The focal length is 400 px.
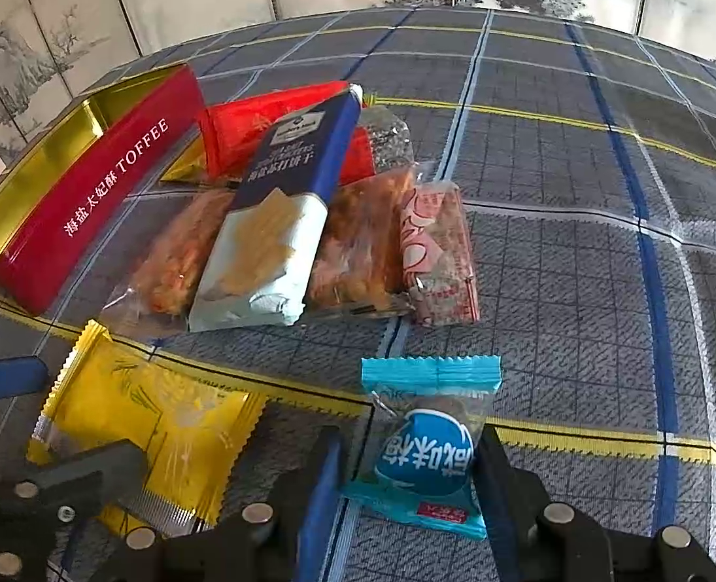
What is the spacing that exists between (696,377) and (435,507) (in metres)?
0.114

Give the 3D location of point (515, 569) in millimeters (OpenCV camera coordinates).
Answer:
(29, 53, 59)

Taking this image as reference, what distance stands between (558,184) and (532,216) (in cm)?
3.3

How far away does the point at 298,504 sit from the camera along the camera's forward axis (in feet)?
0.259

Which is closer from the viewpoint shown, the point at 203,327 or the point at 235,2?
the point at 203,327

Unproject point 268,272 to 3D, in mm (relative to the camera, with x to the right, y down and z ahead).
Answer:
(-31, -7, 137)

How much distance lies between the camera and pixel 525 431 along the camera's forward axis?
11.8 cm

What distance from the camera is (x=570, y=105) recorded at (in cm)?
24.6

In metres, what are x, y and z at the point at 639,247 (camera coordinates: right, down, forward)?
(0.130, -0.024, 0.154)

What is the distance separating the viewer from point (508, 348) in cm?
13.8

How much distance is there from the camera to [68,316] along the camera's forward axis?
0.194 m

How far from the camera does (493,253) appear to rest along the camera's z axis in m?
0.167

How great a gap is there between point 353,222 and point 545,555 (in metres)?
0.135

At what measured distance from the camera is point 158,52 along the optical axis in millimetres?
603

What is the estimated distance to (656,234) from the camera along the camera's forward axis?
0.157m

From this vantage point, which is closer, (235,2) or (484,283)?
(484,283)

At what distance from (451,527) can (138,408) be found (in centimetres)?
11.5

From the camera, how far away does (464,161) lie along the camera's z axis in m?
0.212

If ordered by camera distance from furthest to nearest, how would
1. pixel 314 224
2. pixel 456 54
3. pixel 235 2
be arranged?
pixel 235 2 → pixel 456 54 → pixel 314 224

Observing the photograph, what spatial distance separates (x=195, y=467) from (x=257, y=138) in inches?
6.92

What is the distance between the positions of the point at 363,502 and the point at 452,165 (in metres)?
0.175

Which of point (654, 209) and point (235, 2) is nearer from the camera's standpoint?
point (654, 209)

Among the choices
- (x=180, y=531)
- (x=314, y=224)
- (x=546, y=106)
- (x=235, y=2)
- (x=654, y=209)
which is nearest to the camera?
(x=180, y=531)
